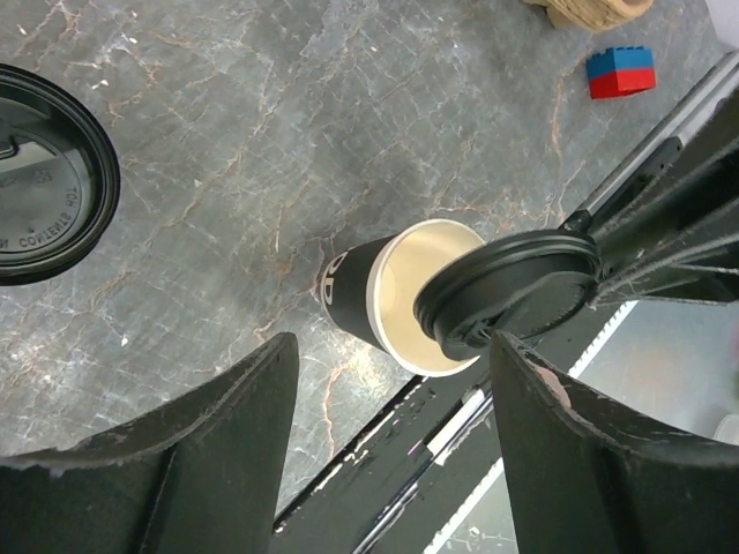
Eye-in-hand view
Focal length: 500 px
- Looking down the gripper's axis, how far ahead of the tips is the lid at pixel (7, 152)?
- 4.2 in
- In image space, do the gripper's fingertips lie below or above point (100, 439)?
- above
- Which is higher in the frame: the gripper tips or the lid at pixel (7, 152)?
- the lid at pixel (7, 152)
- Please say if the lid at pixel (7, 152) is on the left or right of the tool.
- left
